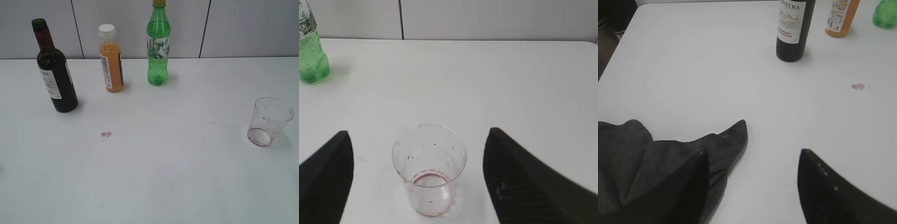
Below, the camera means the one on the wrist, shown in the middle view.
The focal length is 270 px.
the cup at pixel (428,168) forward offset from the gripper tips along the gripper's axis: 7.2 inches
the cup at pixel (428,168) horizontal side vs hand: Right
